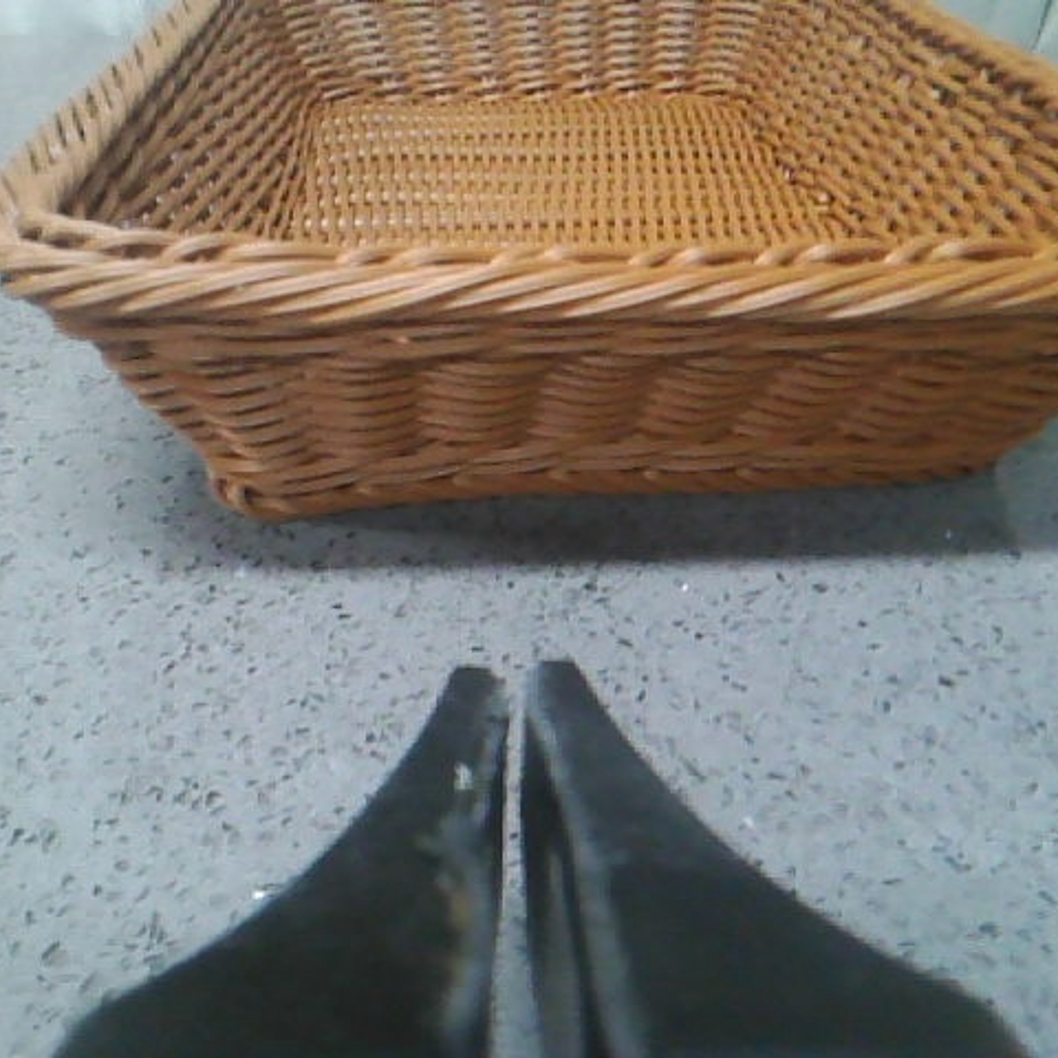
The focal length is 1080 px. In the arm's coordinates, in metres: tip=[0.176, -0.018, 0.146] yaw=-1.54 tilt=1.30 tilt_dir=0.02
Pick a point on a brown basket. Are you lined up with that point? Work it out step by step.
Brown basket: at (576, 289)
Spot straight below the gripper: (488, 1014)
Gap right in the picture: about 0.011 m
Gap up in the picture: about 0.084 m
Picture right, in the arm's axes = (cos(yaw), sin(yaw)) = (cos(-1.54), sin(-1.54)) = (0.031, -1.000)
Picture up, in the arm's axes = (-sin(yaw), cos(yaw)) = (1.000, 0.031)
Move = gap right * picture right + gap up * picture up = 0.011 * (0.031, -1.000) + 0.084 * (1.000, 0.031) = (0.084, -0.008) m
Goal = tip + move = (0.176, -0.018) + (0.084, -0.008) = (0.260, -0.026) m
Length of the move = sqrt(0.084^2 + (-0.008)^2) = 0.084 m
Lined up (within 0.02 m)? 0.084 >= 0.02, so no
